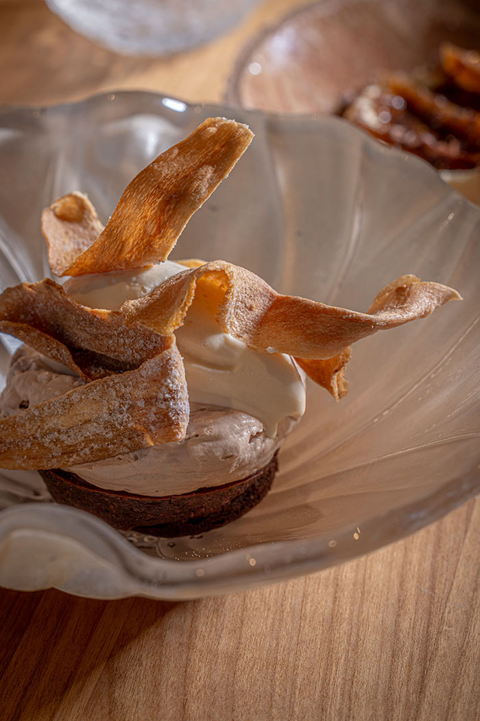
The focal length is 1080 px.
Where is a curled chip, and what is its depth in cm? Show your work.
Pixel: (281, 312)
Edges: (123, 303), (457, 298)
Size in pixels = √((457 - 123)² + (303 - 298)²) = 334 px
Real size ≈ 9.2 cm
Depth = focal length × real size / size in pixels = 1080 × 9.2 / 334 = 29.7 cm
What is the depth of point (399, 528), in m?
0.265
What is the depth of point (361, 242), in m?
0.388
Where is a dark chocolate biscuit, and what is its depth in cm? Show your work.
Pixel: (164, 507)
Edges: (58, 502), (257, 502)
Size in pixels = 257 - 58 = 199 px
Real size ≈ 5.8 cm
Depth = focal length × real size / size in pixels = 1080 × 5.8 / 199 = 31.5 cm
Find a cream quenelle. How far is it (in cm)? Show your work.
Pixel: (208, 349)
Edges: (81, 275), (301, 414)
Size in pixels = √((301 - 81)² + (414 - 275)²) = 260 px
Real size ≈ 7.3 cm
Depth = focal length × real size / size in pixels = 1080 × 7.3 / 260 = 30.3 cm
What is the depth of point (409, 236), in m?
0.377
